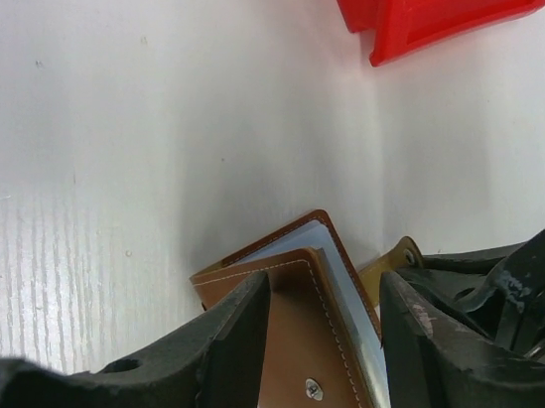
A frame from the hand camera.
> Is the target, the red bin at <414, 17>, left or right of where the fingers are? Reply in plain English.
Pretty sure it's right.
> Tell me the distance between the camera and the red bin. Reply in plain English.
Roughly 196 mm.
> Can you tell me the distance from the gripper's fingers to the wallet at <324, 399>? Reply in plain English.
42 mm.
